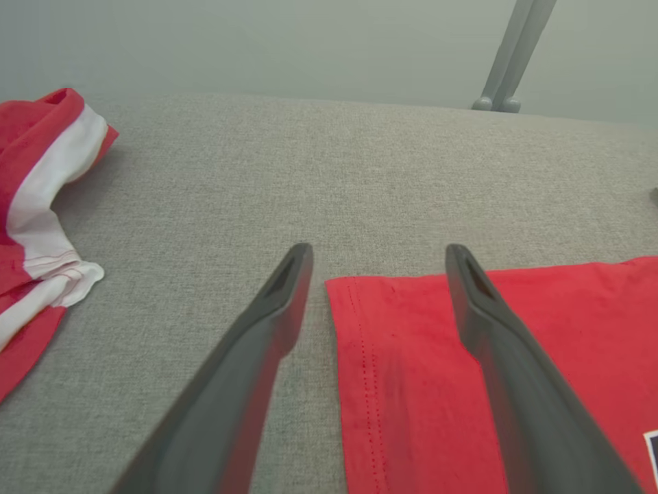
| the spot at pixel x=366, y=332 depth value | 170 millimetres |
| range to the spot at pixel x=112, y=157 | 269 millimetres |
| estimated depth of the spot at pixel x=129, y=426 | 159 millimetres |
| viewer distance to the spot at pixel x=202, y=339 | 181 millimetres |
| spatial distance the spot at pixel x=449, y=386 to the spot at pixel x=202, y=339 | 128 millimetres |
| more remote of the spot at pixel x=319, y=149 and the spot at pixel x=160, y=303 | The spot at pixel x=319, y=149 |
